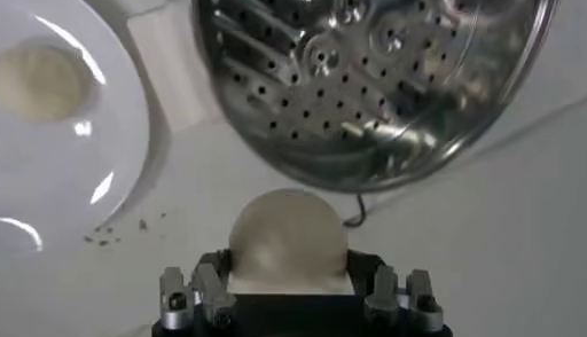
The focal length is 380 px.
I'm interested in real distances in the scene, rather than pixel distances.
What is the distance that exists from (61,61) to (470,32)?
41.7 cm

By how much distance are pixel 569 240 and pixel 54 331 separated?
980 mm

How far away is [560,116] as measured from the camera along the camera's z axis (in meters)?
0.694

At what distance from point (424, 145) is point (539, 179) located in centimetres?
52.2

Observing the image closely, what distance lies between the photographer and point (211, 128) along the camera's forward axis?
0.478m

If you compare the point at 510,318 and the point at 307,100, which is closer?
the point at 307,100

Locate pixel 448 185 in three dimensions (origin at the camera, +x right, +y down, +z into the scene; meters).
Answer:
(0.260, 0.028, 0.653)

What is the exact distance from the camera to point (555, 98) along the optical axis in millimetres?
684

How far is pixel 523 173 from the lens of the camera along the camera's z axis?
2.340 feet

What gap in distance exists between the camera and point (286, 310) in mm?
155

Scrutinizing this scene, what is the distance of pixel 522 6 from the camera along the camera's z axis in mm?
339

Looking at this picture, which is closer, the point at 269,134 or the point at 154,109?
the point at 269,134

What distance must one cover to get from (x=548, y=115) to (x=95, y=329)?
815 mm

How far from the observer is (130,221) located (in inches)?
18.86

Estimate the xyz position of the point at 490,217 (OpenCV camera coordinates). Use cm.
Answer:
(36.4, 9.1, 72.5)

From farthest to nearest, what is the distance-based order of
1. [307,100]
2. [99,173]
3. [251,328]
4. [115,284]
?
[115,284] > [99,173] > [307,100] > [251,328]

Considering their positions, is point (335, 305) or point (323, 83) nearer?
point (335, 305)

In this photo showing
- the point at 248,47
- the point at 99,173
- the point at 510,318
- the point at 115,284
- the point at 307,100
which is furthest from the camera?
the point at 510,318

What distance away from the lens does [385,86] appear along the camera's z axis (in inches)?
14.67

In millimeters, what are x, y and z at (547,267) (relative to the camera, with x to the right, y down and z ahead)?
(548, 215, 847)

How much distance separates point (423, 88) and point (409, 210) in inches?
11.94

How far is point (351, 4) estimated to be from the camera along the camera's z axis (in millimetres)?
334

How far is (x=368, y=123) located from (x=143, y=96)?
246 mm
